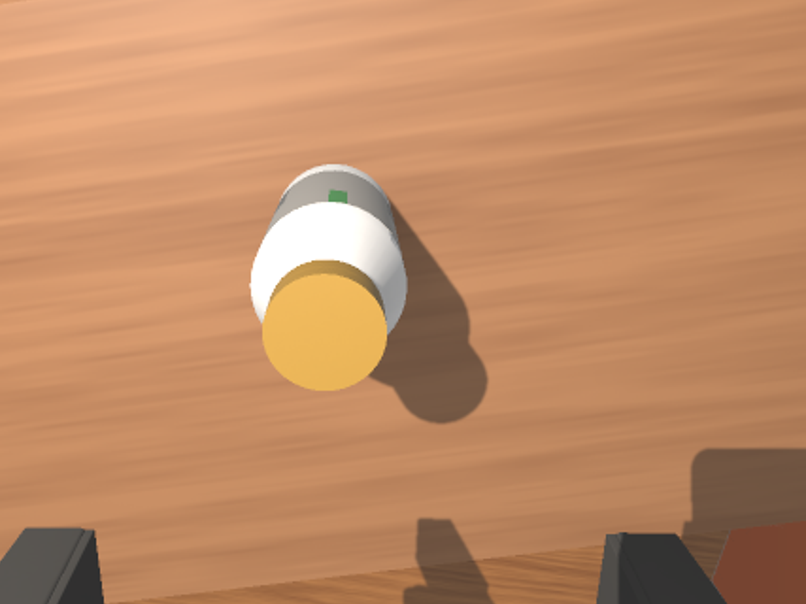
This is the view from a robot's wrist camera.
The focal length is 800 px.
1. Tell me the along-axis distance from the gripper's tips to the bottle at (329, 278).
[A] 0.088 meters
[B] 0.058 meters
[A]
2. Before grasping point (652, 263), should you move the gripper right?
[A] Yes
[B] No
[A]
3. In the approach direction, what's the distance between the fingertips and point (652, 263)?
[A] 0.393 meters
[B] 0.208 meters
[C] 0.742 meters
[B]
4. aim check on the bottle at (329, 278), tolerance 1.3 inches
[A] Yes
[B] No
[A]
